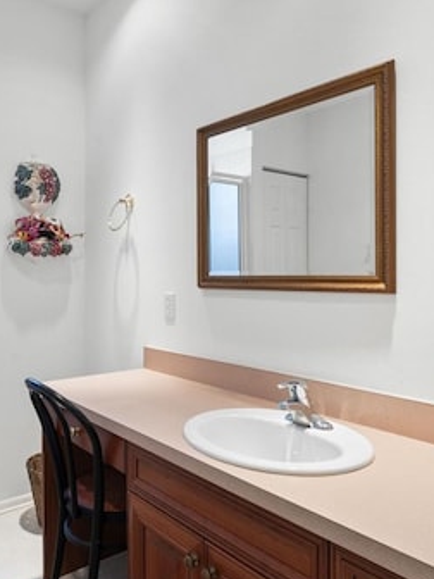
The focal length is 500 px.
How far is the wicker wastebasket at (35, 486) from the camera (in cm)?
237.1
